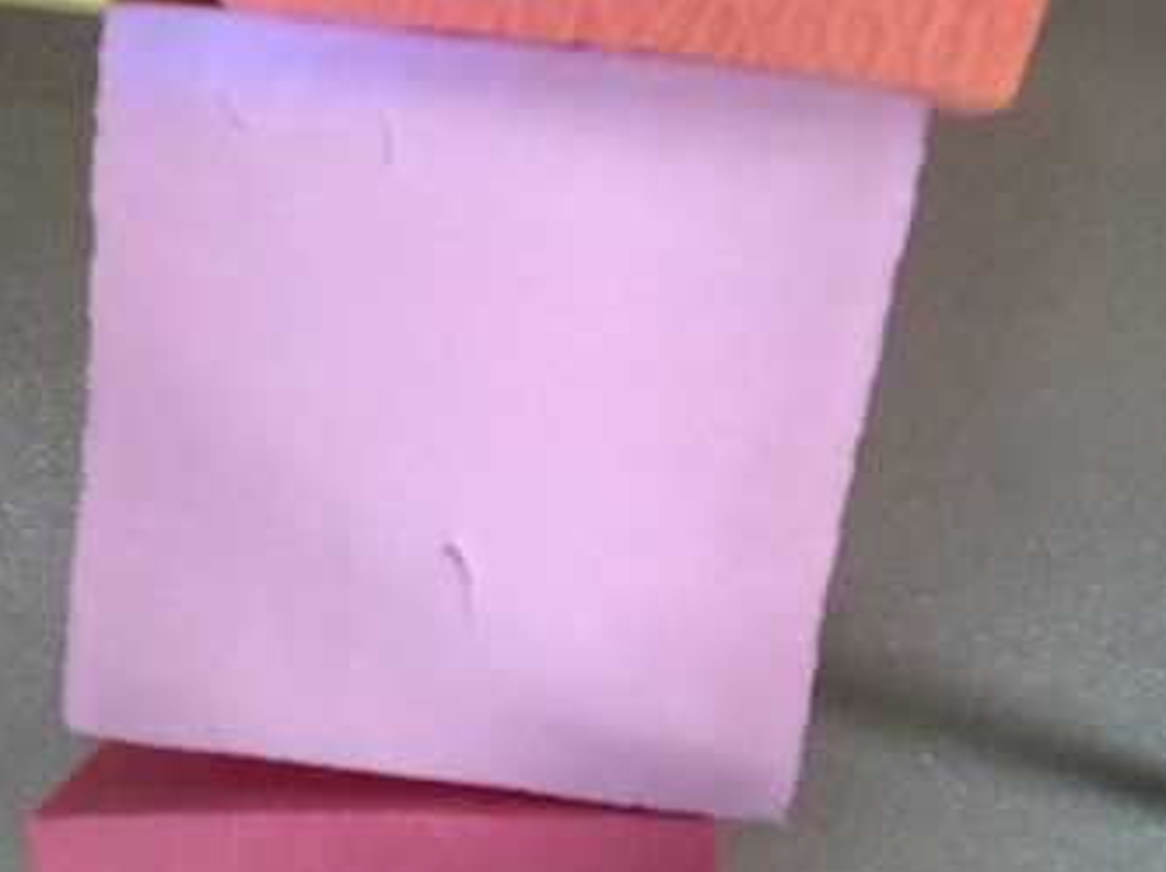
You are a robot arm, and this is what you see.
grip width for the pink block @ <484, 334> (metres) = 0.06
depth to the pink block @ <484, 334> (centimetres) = 11
